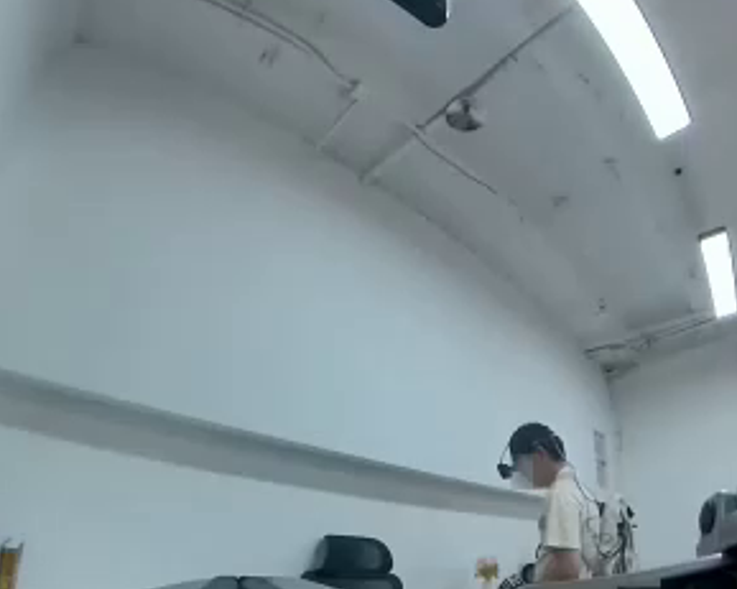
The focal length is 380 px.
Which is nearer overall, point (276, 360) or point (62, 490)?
point (62, 490)

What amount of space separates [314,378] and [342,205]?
3.264ft

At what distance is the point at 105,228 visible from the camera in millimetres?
1120

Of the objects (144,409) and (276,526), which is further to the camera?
(276,526)

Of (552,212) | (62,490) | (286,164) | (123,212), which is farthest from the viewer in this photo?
(552,212)

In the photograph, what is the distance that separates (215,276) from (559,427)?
292.7 centimetres

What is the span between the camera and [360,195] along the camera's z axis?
2.23 metres

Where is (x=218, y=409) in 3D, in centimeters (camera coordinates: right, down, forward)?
(-47.6, 36.6, 113.8)

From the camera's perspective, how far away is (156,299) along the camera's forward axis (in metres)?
1.15

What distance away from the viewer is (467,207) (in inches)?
102.09

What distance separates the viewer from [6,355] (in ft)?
2.43

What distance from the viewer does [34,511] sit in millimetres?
709

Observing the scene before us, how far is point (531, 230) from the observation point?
2750 millimetres

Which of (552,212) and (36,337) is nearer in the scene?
(36,337)

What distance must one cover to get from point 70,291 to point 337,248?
1217 millimetres

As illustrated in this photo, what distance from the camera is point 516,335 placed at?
295.4 centimetres

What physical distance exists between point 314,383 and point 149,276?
74.0 centimetres

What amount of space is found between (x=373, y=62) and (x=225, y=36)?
661 millimetres

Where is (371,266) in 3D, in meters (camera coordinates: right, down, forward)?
(0.014, -0.141, 2.017)

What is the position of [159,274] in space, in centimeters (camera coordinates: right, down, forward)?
(-69.5, -9.5, 119.2)

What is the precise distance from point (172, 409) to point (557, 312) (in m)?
3.48

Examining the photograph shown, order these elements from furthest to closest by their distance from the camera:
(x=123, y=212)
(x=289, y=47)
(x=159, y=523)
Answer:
(x=289, y=47) > (x=123, y=212) > (x=159, y=523)

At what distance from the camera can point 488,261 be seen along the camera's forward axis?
9.980ft
